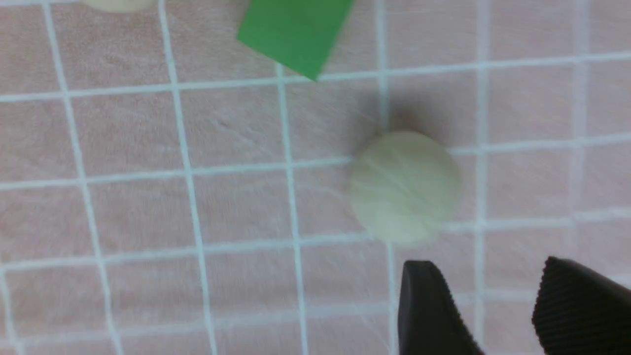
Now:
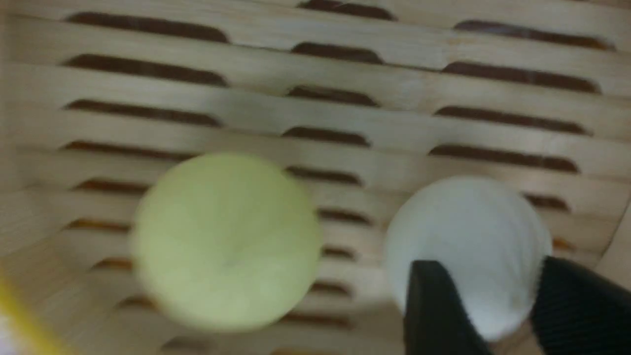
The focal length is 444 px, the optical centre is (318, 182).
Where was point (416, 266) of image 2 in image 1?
on the gripper
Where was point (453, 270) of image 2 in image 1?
moved
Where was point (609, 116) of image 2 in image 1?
out of view
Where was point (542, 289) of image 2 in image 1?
on the gripper
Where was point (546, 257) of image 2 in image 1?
on the gripper
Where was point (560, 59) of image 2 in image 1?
out of view
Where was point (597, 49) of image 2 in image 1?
out of view
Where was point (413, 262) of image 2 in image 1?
on the gripper
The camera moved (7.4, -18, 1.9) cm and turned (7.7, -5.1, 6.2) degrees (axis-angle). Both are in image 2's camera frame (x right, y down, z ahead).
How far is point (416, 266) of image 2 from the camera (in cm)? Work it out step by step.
Same point in image 1: it moves with the camera, so can't triangulate
Depth by eye: about 11.1 cm
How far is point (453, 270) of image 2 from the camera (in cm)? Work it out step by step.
Same point in image 1: it moved, so can't triangulate
Depth by eye: about 11.0 cm
